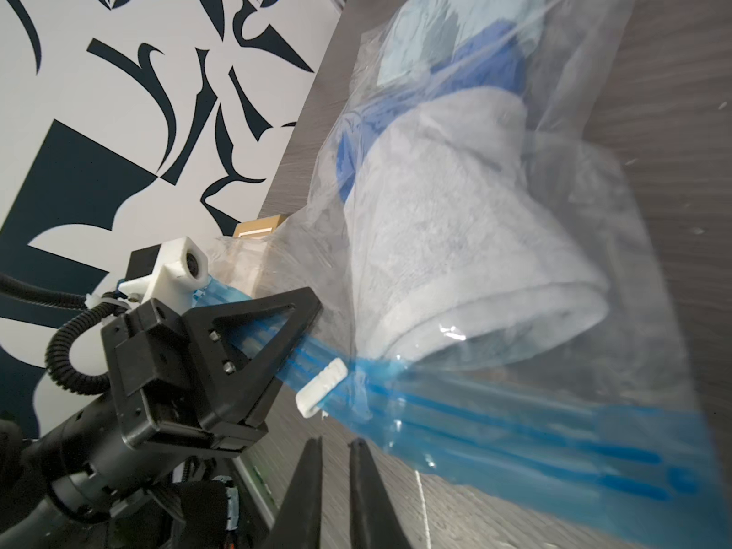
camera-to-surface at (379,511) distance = 7.0 centimetres
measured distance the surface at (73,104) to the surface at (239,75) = 25.6 centimetres
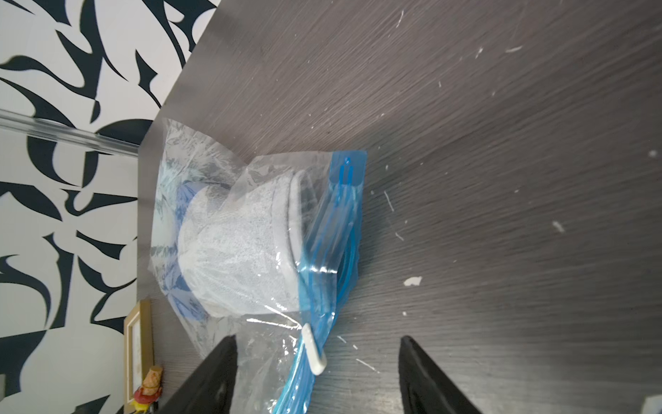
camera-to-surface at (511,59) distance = 14.3 centimetres
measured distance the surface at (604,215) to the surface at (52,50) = 83.1 centimetres
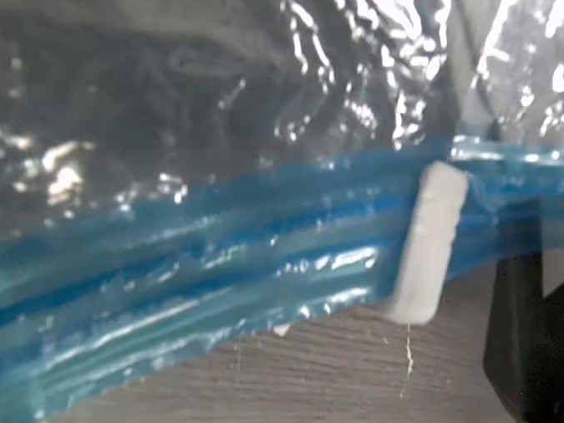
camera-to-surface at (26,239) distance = 10.6 centimetres
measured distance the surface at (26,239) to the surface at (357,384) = 13.2 centimetres
